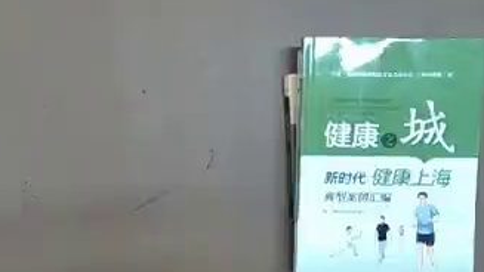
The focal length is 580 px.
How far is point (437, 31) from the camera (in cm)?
57.6
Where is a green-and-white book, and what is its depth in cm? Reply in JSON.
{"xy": [390, 160], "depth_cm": 55.0}
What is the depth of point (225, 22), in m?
0.580
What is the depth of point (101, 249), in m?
0.604
